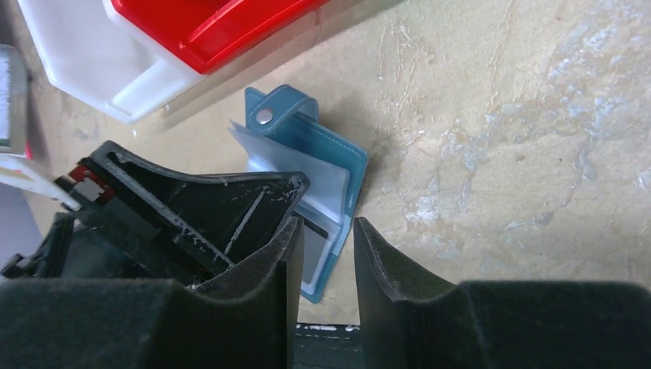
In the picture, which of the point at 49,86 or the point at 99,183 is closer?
the point at 99,183

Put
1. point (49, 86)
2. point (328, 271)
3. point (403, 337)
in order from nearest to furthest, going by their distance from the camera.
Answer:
1. point (403, 337)
2. point (328, 271)
3. point (49, 86)

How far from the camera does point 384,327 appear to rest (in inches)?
2.62

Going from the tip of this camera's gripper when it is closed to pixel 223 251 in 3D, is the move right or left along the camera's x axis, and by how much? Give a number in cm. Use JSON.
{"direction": "left", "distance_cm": 5.8}

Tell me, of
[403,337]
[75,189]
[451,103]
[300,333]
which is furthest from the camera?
[300,333]

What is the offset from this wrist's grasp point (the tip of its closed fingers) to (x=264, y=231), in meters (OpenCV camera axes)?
(-0.040, 0.010, 0.054)

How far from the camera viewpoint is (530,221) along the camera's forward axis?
7.43 inches

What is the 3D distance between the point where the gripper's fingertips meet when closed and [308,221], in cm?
10.3

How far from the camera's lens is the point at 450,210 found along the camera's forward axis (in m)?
0.210

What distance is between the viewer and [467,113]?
0.191 m

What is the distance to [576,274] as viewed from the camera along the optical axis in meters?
0.183

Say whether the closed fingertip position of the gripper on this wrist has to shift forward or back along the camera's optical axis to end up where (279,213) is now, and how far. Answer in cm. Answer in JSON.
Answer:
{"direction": "forward", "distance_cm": 6.2}

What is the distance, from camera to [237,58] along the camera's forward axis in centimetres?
26.5

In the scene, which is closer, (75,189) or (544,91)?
(75,189)

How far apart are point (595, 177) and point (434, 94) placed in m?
0.093

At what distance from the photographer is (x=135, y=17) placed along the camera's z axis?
207mm

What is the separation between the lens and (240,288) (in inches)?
2.81

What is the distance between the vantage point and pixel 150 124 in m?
0.345

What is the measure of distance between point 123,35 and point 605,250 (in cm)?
41.2

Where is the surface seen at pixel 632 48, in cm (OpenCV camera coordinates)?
(13.6, -6.4, 14.9)

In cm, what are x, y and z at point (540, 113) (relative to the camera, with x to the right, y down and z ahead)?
(10.9, -4.0, 17.3)

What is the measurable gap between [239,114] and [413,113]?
14.7 cm

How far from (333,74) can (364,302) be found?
0.552ft

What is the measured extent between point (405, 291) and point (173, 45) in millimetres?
230

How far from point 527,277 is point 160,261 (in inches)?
7.96

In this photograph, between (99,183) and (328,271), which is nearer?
(99,183)

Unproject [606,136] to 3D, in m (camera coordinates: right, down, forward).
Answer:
(0.135, -0.026, 0.162)
